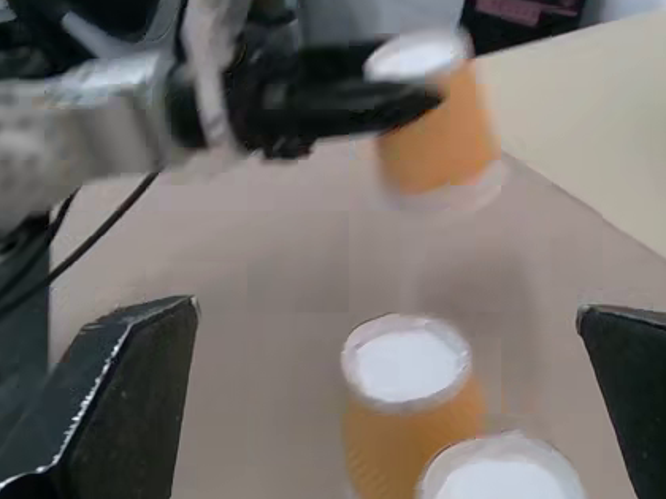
How far off is pixel (x=551, y=301) from whoever took this picture? Reply in plain English.
In camera coordinates, pixel (x=551, y=301) has a depth of 382mm.
How far off is pixel (x=140, y=65) from whoever took this picture? Reply in plain English.
In camera coordinates, pixel (x=140, y=65) has a depth of 332mm.
How far off is pixel (x=57, y=144) from whoever took this picture? Reply in plain English.
In camera coordinates, pixel (x=57, y=144) has a depth of 331mm.
How far off is pixel (x=186, y=57) from whoever took this picture? Reply in plain English.
In camera coordinates, pixel (x=186, y=57) has a depth of 328mm.
How far off is pixel (x=511, y=273) from whoever took this picture? Reply in plain English.
In camera coordinates, pixel (x=511, y=273) has a depth of 412mm.
